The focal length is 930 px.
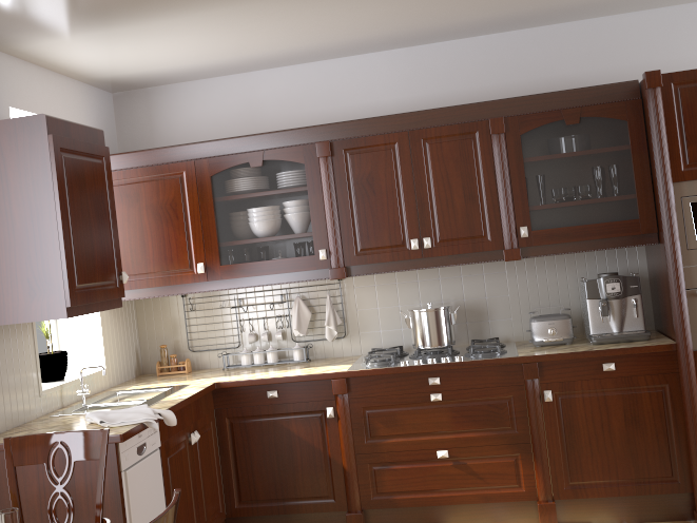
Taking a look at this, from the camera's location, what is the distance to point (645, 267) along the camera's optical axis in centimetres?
490

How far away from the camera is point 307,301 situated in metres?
5.16

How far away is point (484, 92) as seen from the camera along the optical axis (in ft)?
16.4

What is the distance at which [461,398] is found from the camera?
4478mm

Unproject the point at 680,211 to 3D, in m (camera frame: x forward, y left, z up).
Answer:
(4.32, -1.50, 0.23)

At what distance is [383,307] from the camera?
5100mm

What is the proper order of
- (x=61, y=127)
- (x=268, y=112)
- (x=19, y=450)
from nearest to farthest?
(x=19, y=450) → (x=61, y=127) → (x=268, y=112)

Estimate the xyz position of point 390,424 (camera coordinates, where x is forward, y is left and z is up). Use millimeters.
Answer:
(4531, -200, -782)

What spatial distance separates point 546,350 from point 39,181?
96.8 inches

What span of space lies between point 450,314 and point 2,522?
3005 mm

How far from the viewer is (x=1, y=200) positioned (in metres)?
3.47

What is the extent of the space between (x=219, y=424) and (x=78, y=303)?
4.49ft

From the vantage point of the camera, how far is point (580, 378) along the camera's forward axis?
14.4ft

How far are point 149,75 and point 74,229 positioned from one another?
163cm

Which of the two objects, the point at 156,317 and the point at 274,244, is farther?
the point at 156,317

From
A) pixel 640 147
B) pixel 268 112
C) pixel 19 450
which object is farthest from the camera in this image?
pixel 268 112

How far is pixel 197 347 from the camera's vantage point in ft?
17.2

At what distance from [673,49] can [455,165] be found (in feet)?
4.35

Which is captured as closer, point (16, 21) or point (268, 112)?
point (16, 21)

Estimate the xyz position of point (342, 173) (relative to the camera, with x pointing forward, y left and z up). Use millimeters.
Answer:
(4647, 33, 440)

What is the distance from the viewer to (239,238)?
474 centimetres

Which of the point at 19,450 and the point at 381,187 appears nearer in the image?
the point at 19,450

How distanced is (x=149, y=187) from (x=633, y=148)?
7.86ft
